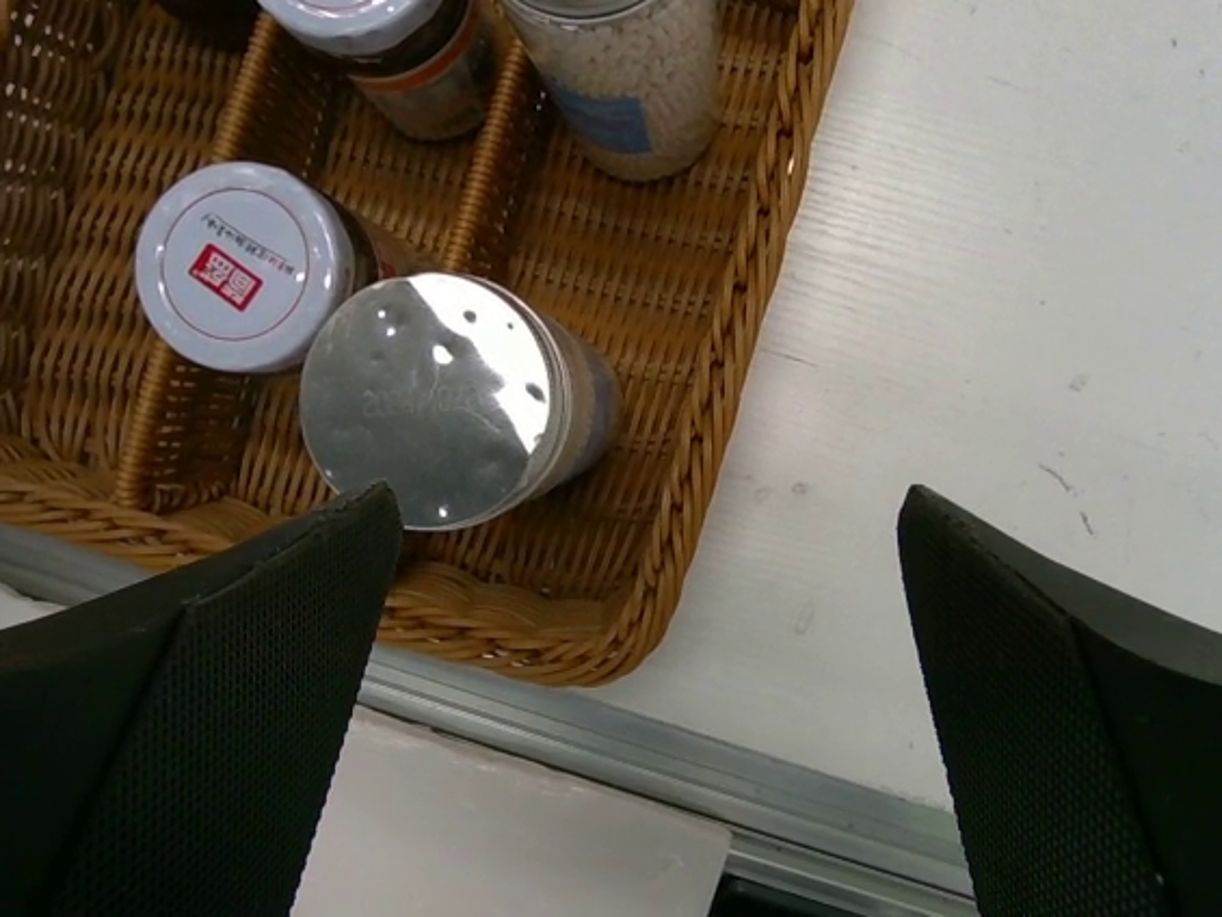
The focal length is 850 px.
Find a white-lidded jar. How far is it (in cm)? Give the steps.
Pixel: (245, 258)
Edge pixels: (161, 333), (330, 199)
Apparent span = √((330 − 161)² + (333 − 199)²) = 216 px
True span ≈ 6.3 cm
Depth = focal length × true span / apparent span = 850 × 6.3 / 216 = 24.8 cm
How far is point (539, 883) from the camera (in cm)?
33.6
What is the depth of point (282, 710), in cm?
10.8
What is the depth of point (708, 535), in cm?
34.1
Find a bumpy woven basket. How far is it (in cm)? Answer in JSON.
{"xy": [145, 457], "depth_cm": 28.9}
